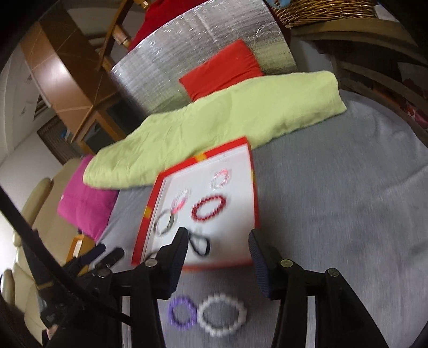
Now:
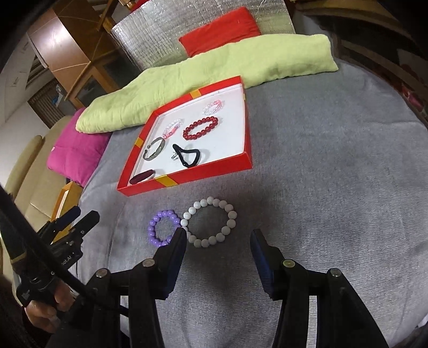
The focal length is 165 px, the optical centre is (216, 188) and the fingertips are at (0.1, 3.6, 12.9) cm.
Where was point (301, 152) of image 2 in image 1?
[311, 243]
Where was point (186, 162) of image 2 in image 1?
[197, 250]
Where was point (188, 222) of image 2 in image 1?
[203, 312]
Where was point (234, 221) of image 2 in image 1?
[244, 318]
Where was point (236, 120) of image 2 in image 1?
[244, 203]
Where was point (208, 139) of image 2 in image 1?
[217, 224]
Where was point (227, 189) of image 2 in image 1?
[237, 284]
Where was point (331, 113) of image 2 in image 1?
[344, 183]
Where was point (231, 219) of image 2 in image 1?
[242, 317]
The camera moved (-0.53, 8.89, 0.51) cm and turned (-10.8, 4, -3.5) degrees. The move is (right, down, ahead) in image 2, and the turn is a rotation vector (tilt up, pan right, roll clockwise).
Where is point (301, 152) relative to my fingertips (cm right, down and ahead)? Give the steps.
In image 1: (311, 243)
Lens distortion: too large to triangulate
Depth by eye ≈ 18.9 cm
Right of the camera ≈ 10.9 cm
Down from the camera ≈ -4.7 cm
Offset = (right, down, depth) - fingertips = (10.9, -4.7, 18.9) - (0.1, 3.6, 12.9) = (10.8, -8.3, 6.0) cm
Between the fingers? no
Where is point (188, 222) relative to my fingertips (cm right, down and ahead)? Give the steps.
In image 1: (203, 312)
Lens distortion: too large to triangulate
Depth by eye ≈ 20.1 cm
Right of the camera = (x - centre x) * depth / focal length = (188 - 216) * 20.1 / 165 = -3.4 cm
Down from the camera = (y - centre y) * depth / focal length = (222 - 188) * 20.1 / 165 = 4.1 cm
Offset = (right, down, depth) - fingertips = (-3.4, 4.1, 20.1) - (0.1, 3.6, 12.9) = (-3.5, 0.5, 7.2) cm
Between the fingers? no
